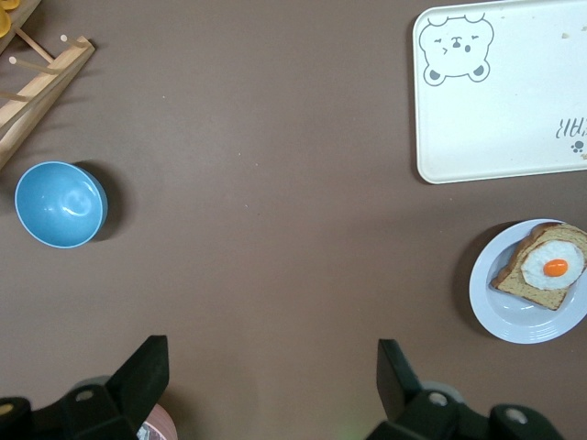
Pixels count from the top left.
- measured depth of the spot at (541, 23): 54 centimetres
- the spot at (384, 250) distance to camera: 61 centimetres
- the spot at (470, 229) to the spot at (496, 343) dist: 22 centimetres
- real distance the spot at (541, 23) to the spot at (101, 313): 87 centimetres
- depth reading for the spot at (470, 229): 61 centimetres
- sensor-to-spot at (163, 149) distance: 58 centimetres
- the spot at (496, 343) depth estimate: 65 centimetres
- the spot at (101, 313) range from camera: 63 centimetres
